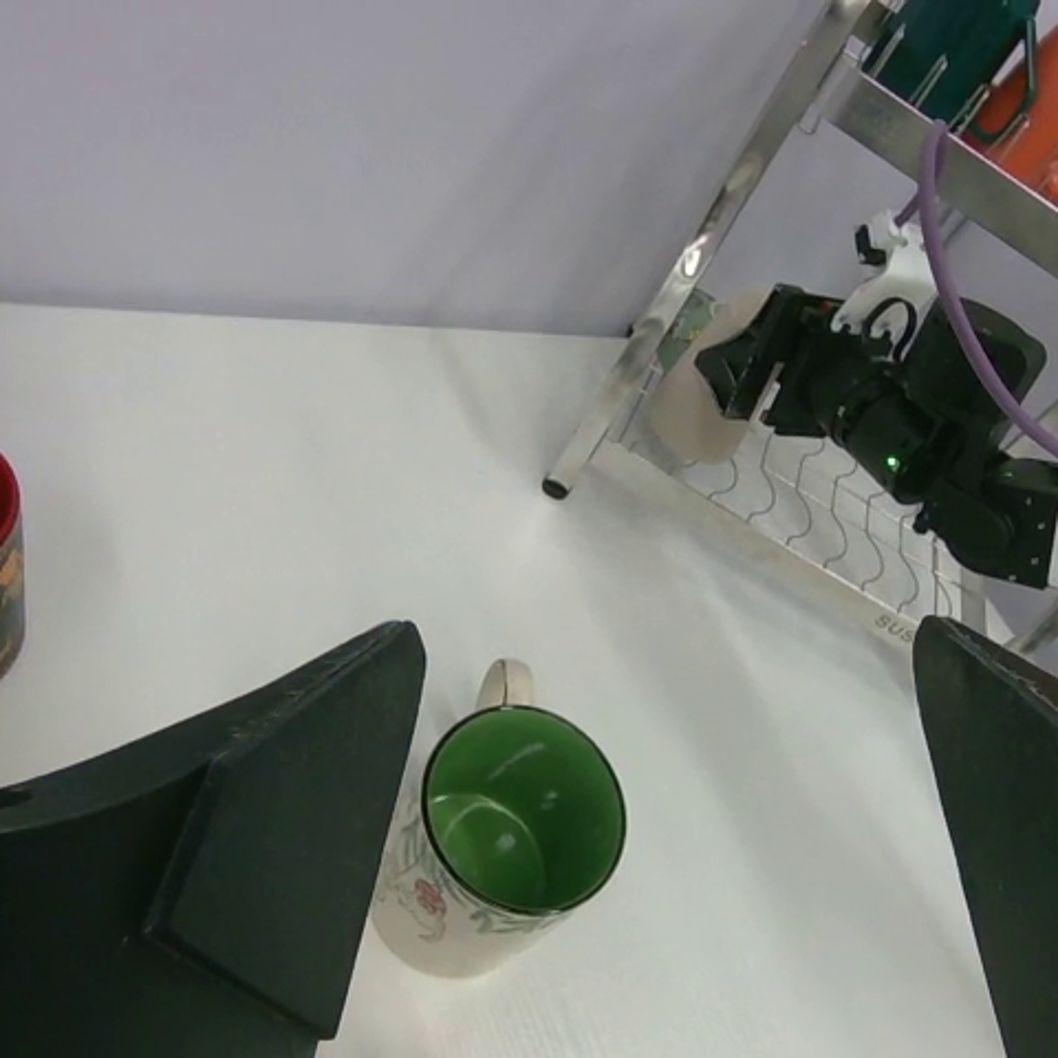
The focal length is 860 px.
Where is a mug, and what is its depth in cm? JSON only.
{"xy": [508, 843], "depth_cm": 48.8}
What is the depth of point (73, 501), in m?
0.50
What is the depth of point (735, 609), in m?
0.71
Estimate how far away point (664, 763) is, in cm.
58.4
